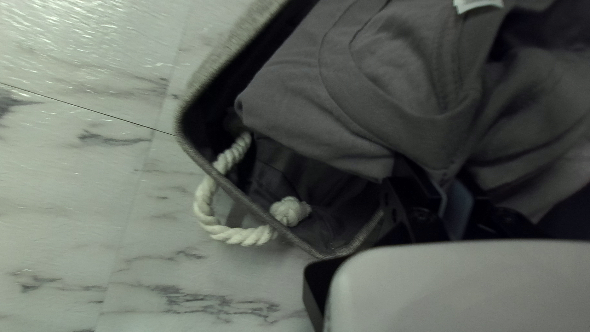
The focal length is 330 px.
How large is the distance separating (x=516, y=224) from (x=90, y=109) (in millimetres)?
372

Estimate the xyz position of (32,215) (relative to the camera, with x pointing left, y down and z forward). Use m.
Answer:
(0.271, 0.051, 0.340)

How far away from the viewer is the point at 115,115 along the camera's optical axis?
0.35 meters

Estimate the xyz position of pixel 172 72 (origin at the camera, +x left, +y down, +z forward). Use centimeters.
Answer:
(13.1, -10.0, 35.4)

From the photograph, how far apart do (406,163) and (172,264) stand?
330 mm

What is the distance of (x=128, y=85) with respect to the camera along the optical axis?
345 millimetres

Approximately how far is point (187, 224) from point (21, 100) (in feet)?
0.67

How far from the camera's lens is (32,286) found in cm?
35.1

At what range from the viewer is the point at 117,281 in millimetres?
373

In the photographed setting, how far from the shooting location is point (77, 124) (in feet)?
1.11

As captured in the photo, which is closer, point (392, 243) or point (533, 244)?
point (533, 244)

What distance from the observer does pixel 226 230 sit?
310 mm

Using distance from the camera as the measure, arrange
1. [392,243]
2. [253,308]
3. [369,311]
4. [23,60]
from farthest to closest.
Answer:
[253,308]
[23,60]
[392,243]
[369,311]

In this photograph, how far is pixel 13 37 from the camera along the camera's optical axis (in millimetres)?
312

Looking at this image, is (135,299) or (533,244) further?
(135,299)

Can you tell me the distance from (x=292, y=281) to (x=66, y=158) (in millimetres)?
295

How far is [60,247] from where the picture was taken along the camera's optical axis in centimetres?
35.2

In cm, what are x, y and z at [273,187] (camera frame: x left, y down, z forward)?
(2.4, 2.5, 37.9)

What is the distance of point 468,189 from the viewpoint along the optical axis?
0.12 meters

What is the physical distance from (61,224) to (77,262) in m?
0.05

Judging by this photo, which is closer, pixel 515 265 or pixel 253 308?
pixel 515 265

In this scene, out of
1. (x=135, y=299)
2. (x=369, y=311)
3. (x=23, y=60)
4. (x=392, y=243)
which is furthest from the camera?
(x=135, y=299)

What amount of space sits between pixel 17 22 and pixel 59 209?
186 millimetres
